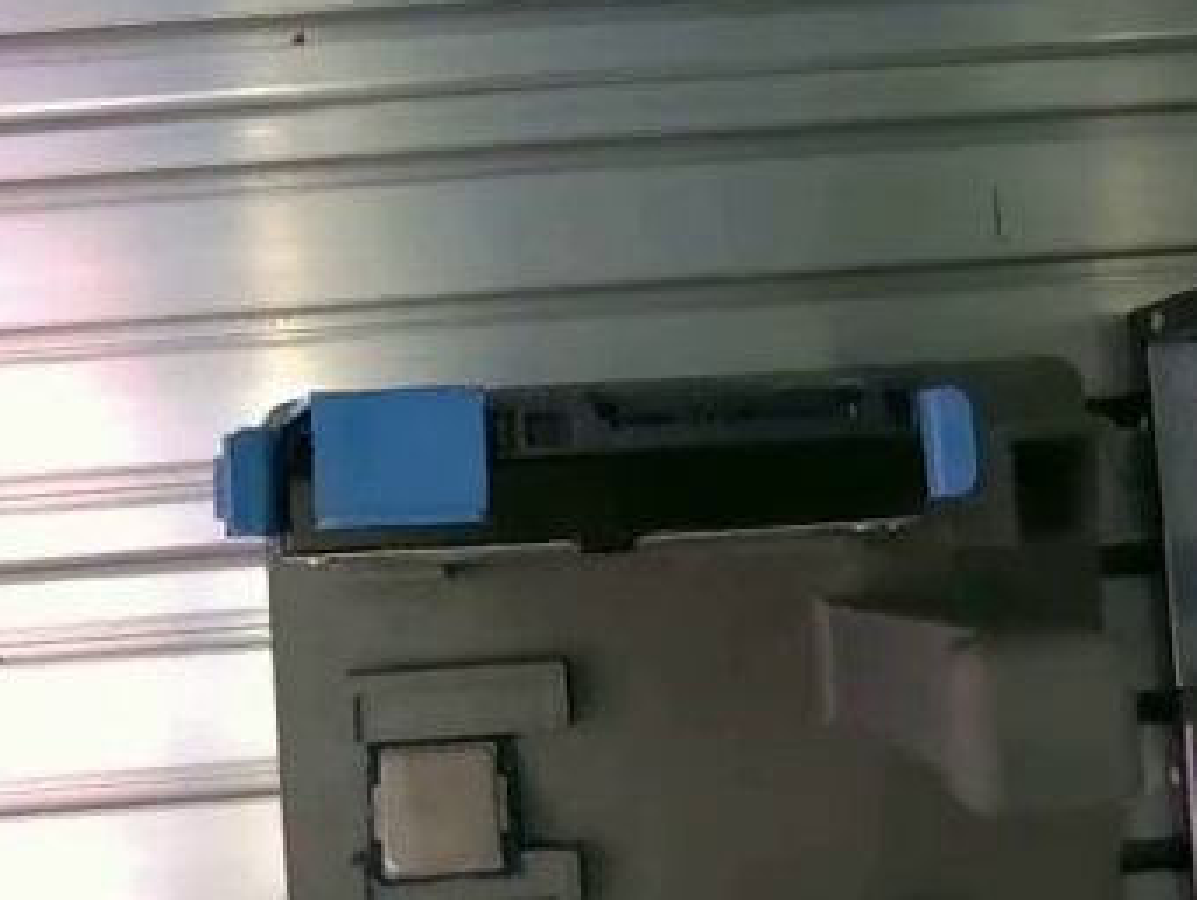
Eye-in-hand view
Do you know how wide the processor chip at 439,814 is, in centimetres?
3.4 centimetres.

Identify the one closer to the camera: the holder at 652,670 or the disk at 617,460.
The disk.

